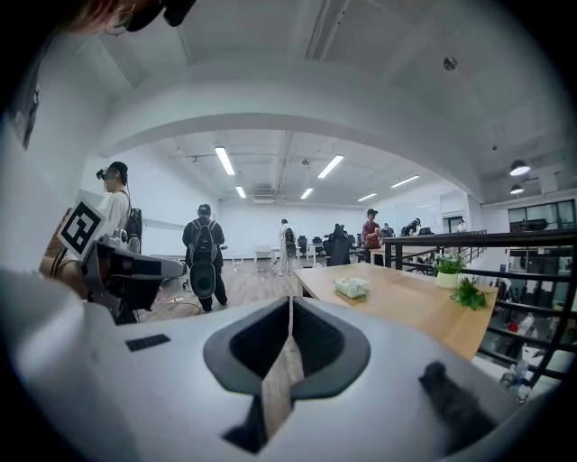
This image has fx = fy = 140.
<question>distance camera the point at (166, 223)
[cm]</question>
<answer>around 270.8cm</answer>
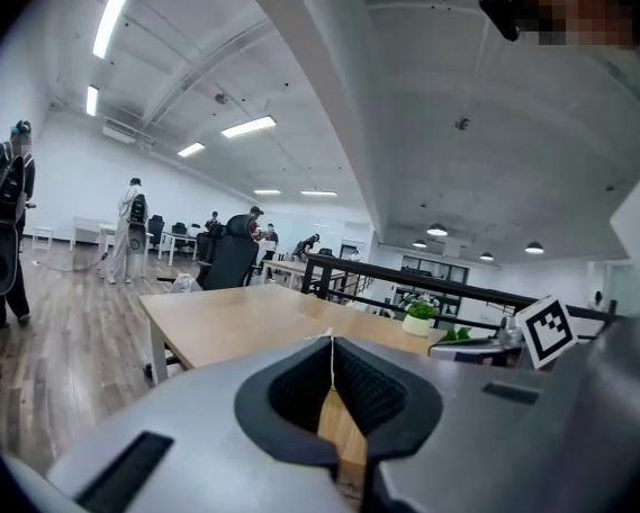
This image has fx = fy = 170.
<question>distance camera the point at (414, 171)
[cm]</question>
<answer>around 353.5cm</answer>
